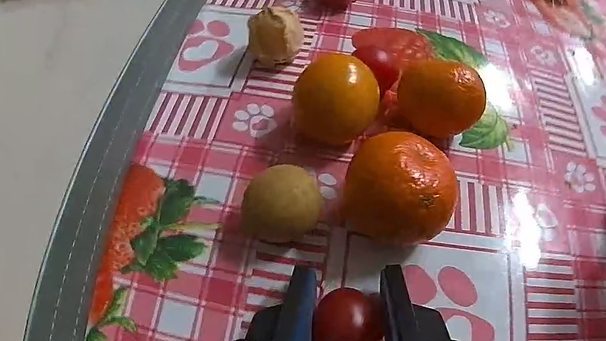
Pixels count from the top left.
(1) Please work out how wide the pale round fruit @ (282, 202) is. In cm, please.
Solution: About 2.6 centimetres
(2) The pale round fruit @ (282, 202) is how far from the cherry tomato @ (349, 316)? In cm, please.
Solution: About 4.2 centimetres
